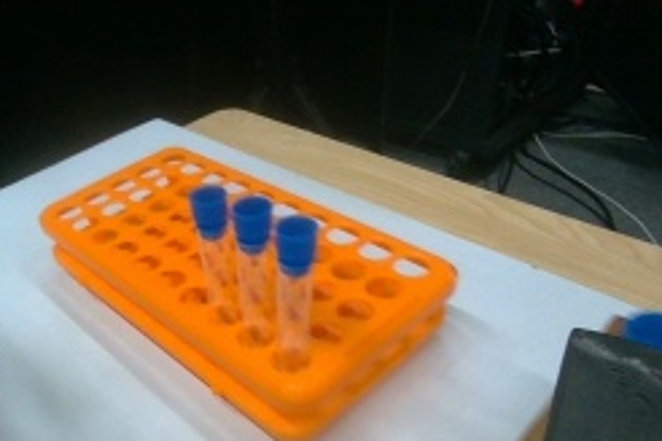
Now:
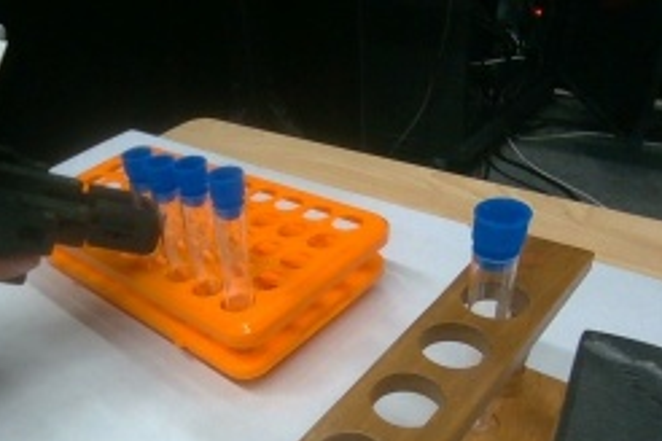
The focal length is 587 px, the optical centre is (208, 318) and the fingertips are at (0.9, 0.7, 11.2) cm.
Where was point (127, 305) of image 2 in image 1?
[156, 335]
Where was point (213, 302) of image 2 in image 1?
[263, 355]
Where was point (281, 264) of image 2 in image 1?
[338, 313]
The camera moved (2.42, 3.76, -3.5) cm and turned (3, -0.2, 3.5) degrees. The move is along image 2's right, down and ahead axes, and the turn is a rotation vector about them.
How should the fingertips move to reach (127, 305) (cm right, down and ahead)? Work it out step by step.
Same point in image 1: (156, 335)
Lens distortion: small
Without the rotation = (156, 335) rotated by (-3, 0.2, -3.5) degrees = (160, 369)
Disparity in y = 369 - 305 = 64 px
Pixels from centre = 369 - 318 = 51 px
Depth = (focal length * move down - pixels from centre * move ahead) / disparity = (587 * 3.76 - 51 * (-3.5)) / 64 = (2207.12 - (-178.5)) / 64 = 2385.62 / 64 = 37.3 cm
Right of the camera = (x - centre x) * depth / focal length = (127 - 208) * 37.3 / 587 = -5.1 cm
Down from the camera = (y - centre y) * depth / focal length = (305 - 318) * 37.3 / 587 = -0.8 cm
From the fingertips = (right, down, depth) - fingertips = (-5.1, -0.8, 37.3) - (0.9, 0.7, 11.2) = (-6.0, -1.5, 26.1) cm
Between the fingers? no
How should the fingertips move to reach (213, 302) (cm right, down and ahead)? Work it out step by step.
Same point in image 1: (263, 355)
Lens distortion: small
Without the rotation = (263, 355) rotated by (-3, 0.2, -3.5) degrees = (268, 382)
Disparity in y = 382 - 302 = 80 px
Pixels from centre = 382 - 318 = 64 px
Depth = (focal length * move down - pixels from centre * move ahead) / disparity = (587 * 3.76 - 64 * (-3.5)) / 80 = (2207.12 - (-224)) / 80 = 2431.12 / 80 = 30.4 cm
Right of the camera = (x - centre x) * depth / focal length = (213 - 208) * 30.4 / 587 = 0.3 cm
Down from the camera = (y - centre y) * depth / focal length = (302 - 318) * 30.4 / 587 = -0.8 cm
From the fingertips = (right, down, depth) - fingertips = (0.3, -0.8, 30.4) - (0.9, 0.7, 11.2) = (-0.6, -1.5, 19.2) cm
Between the fingers? no
